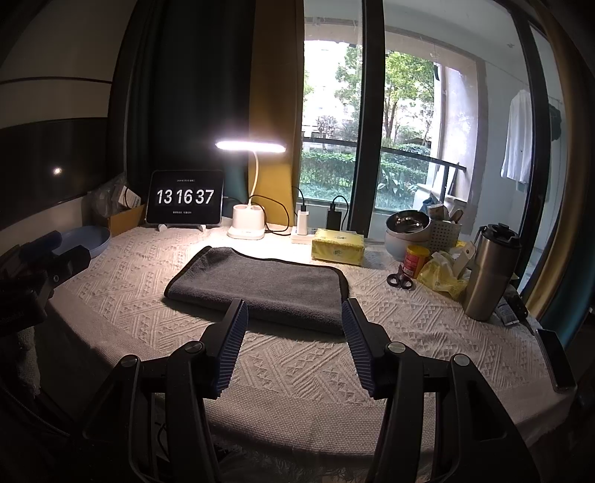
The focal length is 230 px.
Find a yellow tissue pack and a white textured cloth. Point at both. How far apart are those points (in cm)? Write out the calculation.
Yellow tissue pack: pixel (331, 245), depth ~ 51.4 cm
White textured cloth: pixel (296, 396), depth ~ 20.7 cm
Offset across the image ~ 17.9 cm
Depth offset = 51.4 - 20.7 = 30.7 cm
Total distance = sqrt(offset across the image**2 + depth offset**2) = sqrt(17.9**2 + 30.7**2) = 35.5 cm
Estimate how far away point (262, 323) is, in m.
0.320
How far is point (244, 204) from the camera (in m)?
0.701
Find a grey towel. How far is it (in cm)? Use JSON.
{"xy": [302, 295], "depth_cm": 37.6}
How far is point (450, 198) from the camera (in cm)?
192.4
